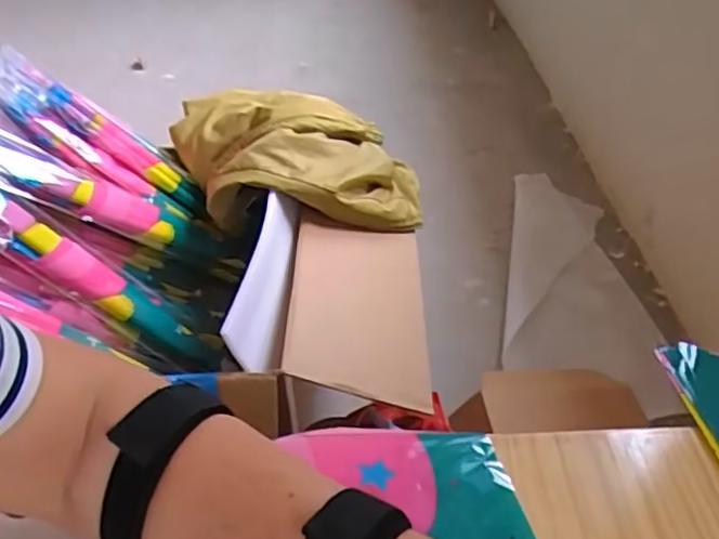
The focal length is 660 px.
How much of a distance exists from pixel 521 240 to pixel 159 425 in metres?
1.164

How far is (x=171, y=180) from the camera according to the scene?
3.549 ft

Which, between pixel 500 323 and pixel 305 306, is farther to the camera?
pixel 500 323

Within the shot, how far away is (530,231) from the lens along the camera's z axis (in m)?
1.352

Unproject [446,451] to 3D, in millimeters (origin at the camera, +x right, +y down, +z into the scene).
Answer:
(65, 137, 496)

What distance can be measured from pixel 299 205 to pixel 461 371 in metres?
0.578

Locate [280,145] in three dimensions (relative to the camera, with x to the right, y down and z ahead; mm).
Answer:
(-118, -187, 997)

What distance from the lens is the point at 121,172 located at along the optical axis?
1.021 meters

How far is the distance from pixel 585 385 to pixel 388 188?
0.461 metres

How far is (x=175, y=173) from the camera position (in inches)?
43.34

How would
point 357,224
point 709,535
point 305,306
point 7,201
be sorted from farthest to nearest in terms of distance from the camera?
1. point 357,224
2. point 305,306
3. point 7,201
4. point 709,535

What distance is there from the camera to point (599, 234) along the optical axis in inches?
58.68

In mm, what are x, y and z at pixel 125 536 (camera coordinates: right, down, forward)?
(-97, 110, 273)

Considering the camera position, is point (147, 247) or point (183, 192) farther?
point (183, 192)

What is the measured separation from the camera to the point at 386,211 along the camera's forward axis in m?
1.034

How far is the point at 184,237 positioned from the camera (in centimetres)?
104.9

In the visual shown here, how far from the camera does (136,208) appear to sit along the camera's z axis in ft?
3.105

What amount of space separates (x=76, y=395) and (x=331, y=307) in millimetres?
676

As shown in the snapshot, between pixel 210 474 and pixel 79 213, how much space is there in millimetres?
724

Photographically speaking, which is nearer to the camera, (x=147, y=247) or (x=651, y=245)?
(x=147, y=247)

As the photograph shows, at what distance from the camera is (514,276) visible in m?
1.345

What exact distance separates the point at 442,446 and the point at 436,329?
0.909 m

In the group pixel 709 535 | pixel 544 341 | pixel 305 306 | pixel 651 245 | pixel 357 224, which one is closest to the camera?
pixel 709 535
